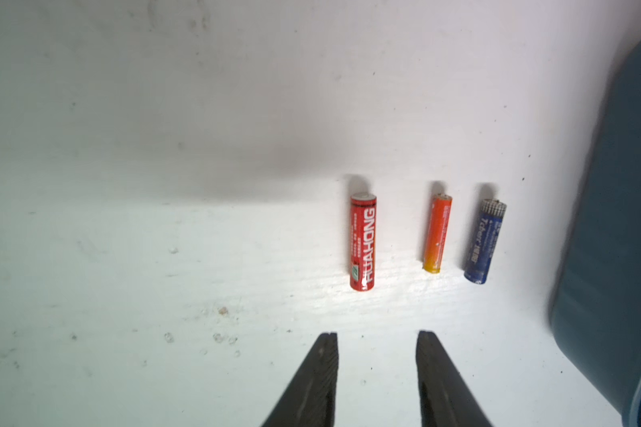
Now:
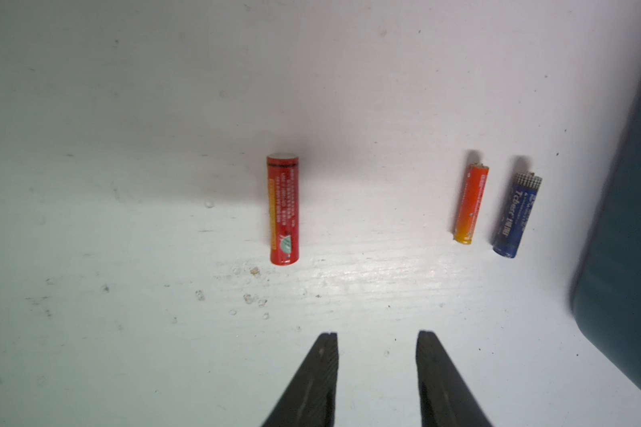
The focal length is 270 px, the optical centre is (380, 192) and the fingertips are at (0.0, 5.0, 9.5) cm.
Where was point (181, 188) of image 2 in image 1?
[145, 235]
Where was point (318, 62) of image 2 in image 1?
[275, 108]
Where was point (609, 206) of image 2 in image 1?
[579, 227]
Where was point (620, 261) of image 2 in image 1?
[590, 281]
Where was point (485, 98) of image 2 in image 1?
[445, 131]
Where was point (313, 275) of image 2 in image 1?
[283, 311]
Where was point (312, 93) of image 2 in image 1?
[270, 137]
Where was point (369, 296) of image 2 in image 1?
[341, 327]
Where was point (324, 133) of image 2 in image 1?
[285, 174]
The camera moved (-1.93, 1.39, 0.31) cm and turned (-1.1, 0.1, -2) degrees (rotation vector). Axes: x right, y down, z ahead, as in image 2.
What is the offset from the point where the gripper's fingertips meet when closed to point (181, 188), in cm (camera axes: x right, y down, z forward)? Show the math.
Same point in image 1: (145, 235)
Lens distortion: small
Corrected for the turn = (145, 235) rotated by (1.1, -0.1, 2) degrees = (144, 222)
Disparity in x = 144 − 181 = -37 px
Pixels from centre = 144 − 380 = -236 px
Depth = (focal length × move right − pixels from centre × move ahead) / disparity = (270 × (-1.93) − (-236) × 0.31) / (-37) = (-521.1 − (-73.16)) / (-37) = -447.94 / (-37) = 12.1 cm
Right of the camera = (x − centre x) × depth / focal length = (181 − 380) × 12.1 / 270 = -8.9 cm
Down from the camera = (y − centre y) × depth / focal length = (188 − 192) × 12.1 / 270 = -0.2 cm
Offset = (right, down, depth) − fingertips = (-8.9, -0.2, 12.1) − (0.0, 5.0, 9.5) = (-8.9, -5.2, 2.6) cm
Between the fingers? no
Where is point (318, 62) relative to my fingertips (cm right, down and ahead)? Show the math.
Same point in image 1: (275, 108)
Lens distortion: small
Corrected for the turn = (275, 108) rotated by (1.1, -0.1, 2) degrees = (277, 99)
Disparity in x = 277 − 318 = -41 px
Pixels from centre = 277 − 380 = -103 px
Depth = (focal length × move right − pixels from centre × move ahead) / disparity = (270 × (-1.93) − (-103) × 0.31) / (-41) = (-521.1 − (-31.93)) / (-41) = -489.17 / (-41) = 11.9 cm
Right of the camera ≈ -2.7 cm
Down from the camera ≈ -5.4 cm
Offset = (right, down, depth) − fingertips = (-2.7, -5.4, 11.9) − (0.0, 5.0, 9.5) = (-2.7, -10.4, 2.4) cm
Between the fingers? no
